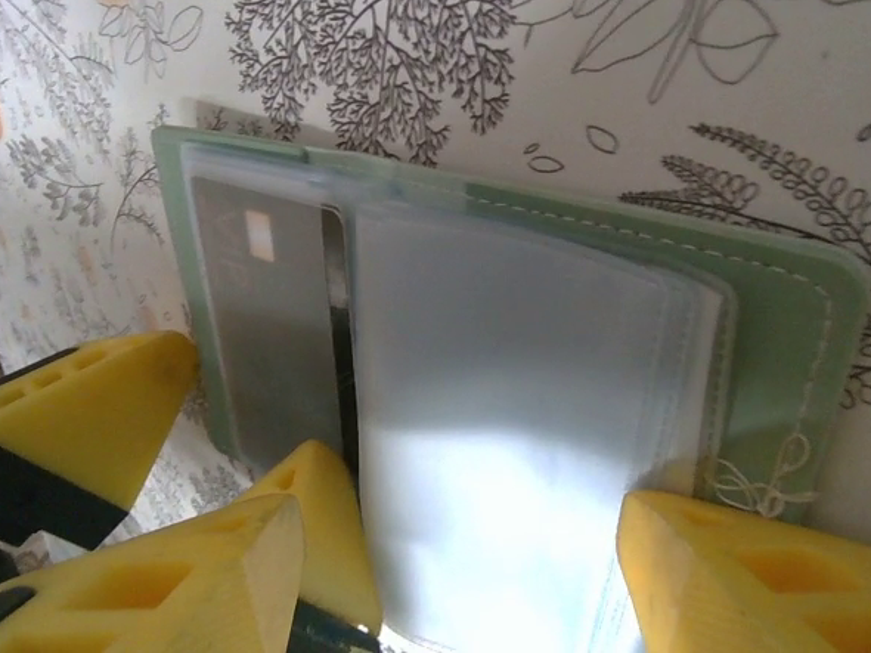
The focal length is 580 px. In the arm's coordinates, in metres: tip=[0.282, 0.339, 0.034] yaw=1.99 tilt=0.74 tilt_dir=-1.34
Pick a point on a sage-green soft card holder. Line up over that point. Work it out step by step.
Sage-green soft card holder: at (799, 290)
Where the gripper would land: (511, 483)
Offset right in the image ≈ 0.038 m
Offset up in the image ≈ 0.041 m
Image right, in the arm's axes = (cos(yaw), sin(yaw)) = (cos(1.99), sin(1.99)) = (-0.407, 0.913)
Image up, in the arm's axes = (-sin(yaw), cos(yaw)) = (-0.913, -0.407)
Move = offset right · image right + offset up · image up = 0.038 · (-0.407, 0.913) + 0.041 · (-0.913, -0.407) = (-0.053, 0.018) m
Target = tip + move = (0.282, 0.339) + (-0.053, 0.018) = (0.229, 0.357) m
Length of the move = √((-0.053)² + 0.018²) = 0.056 m
Lined up before moving (within 0.02 m)? 0.056 ≥ 0.02, so no
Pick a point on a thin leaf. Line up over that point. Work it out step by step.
Thin leaf: at (644, 16)
Where the gripper would land: (511, 483)
Offset right in the image ≈ 0.014 m
Offset up in the image ≈ 0.074 m
Image right, in the arm's axes = (cos(yaw), sin(yaw)) = (cos(1.99), sin(1.99)) = (-0.407, 0.913)
Image up, in the arm's axes = (-sin(yaw), cos(yaw)) = (-0.913, -0.407)
Move = offset right · image right + offset up · image up = 0.014 · (-0.407, 0.913) + 0.074 · (-0.913, -0.407) = (-0.073, -0.017) m
Target = tip + move = (0.282, 0.339) + (-0.073, -0.017) = (0.209, 0.322) m
Length of the move = √((-0.073)² + (-0.017)²) = 0.075 m
Lined up before moving (within 0.02 m)? 0.075 ≥ 0.02, so no
